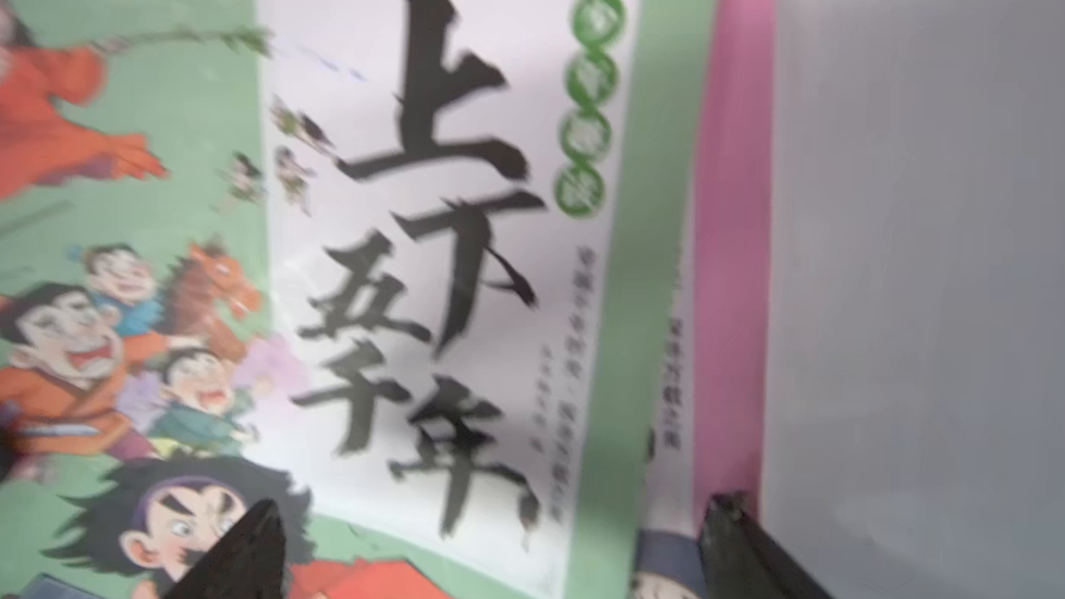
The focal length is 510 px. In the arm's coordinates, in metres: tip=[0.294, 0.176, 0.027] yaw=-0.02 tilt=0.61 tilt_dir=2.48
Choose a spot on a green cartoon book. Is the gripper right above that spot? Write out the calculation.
Green cartoon book: at (233, 108)
Where the gripper would land: (529, 482)
Gap right in the image ≈ -0.056 m
Gap up in the image ≈ 0.074 m
Image right, in the arm's axes = (cos(yaw), sin(yaw)) = (cos(-0.02), sin(-0.02)) = (1.000, -0.020)
Image up, in the arm's axes = (-sin(yaw), cos(yaw)) = (0.020, 1.000)
Move = gap right × image right + gap up × image up = -0.056 × (1.000, -0.020) + 0.074 × (0.020, 1.000) = (-0.055, 0.075) m
Target = tip + move = (0.294, 0.176) + (-0.055, 0.075) = (0.239, 0.251) m
Distance to move = √((-0.055)² + 0.075²) = 0.093 m
Lined up (within 0.02 m)? 0.093 ≥ 0.02, so no
